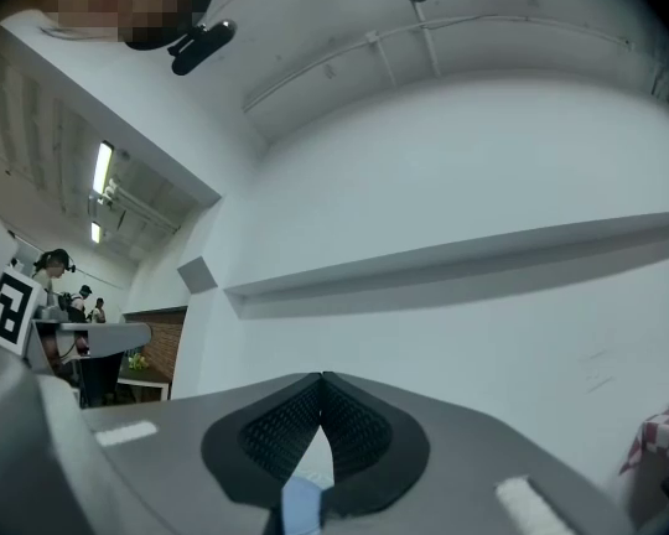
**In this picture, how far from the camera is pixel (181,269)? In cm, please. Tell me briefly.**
Depth: 102 cm.

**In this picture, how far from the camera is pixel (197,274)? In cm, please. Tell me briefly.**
Depth: 98 cm.

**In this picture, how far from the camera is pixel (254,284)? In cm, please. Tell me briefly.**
Depth: 88 cm.

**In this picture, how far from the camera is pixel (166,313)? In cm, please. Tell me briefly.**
Depth: 165 cm.

